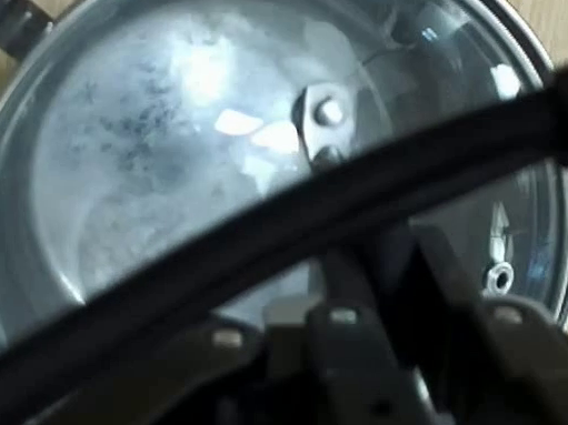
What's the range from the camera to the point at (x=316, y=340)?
Roughly 12.1 centimetres.
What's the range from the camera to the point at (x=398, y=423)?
Roughly 9.7 centimetres.
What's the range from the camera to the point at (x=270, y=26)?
Roughly 22.2 centimetres.
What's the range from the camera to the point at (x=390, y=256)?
Roughly 15.4 centimetres.
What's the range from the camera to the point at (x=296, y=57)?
Roughly 22.7 centimetres.
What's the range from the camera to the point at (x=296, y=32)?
Roughly 22.5 centimetres.
